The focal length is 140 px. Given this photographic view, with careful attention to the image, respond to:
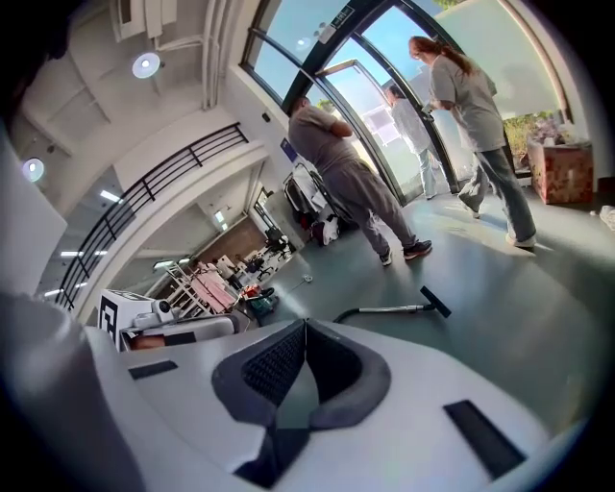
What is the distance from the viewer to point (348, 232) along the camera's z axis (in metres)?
2.511

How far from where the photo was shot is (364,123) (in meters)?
1.539

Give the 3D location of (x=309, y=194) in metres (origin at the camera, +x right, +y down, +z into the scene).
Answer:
(0.046, -0.913, 2.360)

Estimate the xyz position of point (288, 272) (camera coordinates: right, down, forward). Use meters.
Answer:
(-0.348, 0.447, 2.713)

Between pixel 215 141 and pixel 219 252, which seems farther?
pixel 219 252

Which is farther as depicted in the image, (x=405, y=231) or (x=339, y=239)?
(x=339, y=239)

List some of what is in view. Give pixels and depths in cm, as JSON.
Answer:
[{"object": "nozzle", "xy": [436, 302], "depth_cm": 63.8}]

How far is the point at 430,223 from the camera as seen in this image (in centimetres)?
126.7

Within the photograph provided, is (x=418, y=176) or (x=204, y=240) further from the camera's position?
(x=204, y=240)

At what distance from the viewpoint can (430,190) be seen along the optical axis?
1519mm

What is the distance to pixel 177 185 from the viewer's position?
2.061 meters

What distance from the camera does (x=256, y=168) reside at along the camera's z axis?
364.8 cm

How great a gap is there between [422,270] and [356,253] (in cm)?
89.1

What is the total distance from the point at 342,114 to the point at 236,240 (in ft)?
18.821

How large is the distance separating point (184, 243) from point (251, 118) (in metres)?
4.723

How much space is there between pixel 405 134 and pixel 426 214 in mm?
1023

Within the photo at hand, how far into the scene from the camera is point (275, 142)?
8.295 ft

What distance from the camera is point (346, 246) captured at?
2.113 metres
